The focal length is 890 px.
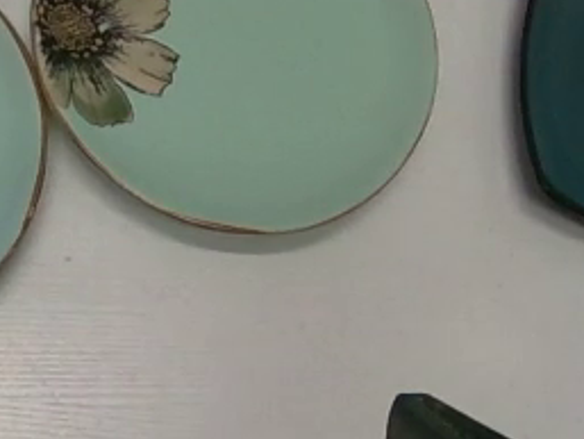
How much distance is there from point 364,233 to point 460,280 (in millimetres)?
52

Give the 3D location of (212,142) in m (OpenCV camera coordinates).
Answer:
(-0.038, -0.036, 0.424)

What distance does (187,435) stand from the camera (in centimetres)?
38.0

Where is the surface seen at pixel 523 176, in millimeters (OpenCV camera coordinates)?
(115, -20, 472)

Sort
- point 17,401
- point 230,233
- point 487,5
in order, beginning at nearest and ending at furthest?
point 17,401
point 230,233
point 487,5

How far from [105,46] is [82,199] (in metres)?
0.074

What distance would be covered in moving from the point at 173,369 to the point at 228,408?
1.17 inches

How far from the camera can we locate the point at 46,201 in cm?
39.3

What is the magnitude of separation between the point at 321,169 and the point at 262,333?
0.086 meters

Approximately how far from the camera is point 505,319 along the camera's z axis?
1.457 feet

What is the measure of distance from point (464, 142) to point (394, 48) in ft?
0.193

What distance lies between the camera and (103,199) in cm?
40.1

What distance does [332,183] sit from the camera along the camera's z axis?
43.5 cm

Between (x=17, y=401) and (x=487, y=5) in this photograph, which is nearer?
(x=17, y=401)

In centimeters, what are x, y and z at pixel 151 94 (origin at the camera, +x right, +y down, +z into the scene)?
(-6.7, -5.8, 42.0)

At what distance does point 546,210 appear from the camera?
0.470m

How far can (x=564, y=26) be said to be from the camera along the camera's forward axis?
0.490m

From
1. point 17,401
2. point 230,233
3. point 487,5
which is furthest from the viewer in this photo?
point 487,5

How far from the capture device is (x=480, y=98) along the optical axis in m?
0.479

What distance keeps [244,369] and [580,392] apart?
0.167 meters

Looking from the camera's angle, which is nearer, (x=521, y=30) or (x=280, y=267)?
(x=280, y=267)

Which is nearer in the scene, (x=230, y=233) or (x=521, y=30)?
(x=230, y=233)

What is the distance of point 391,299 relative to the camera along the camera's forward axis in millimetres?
429
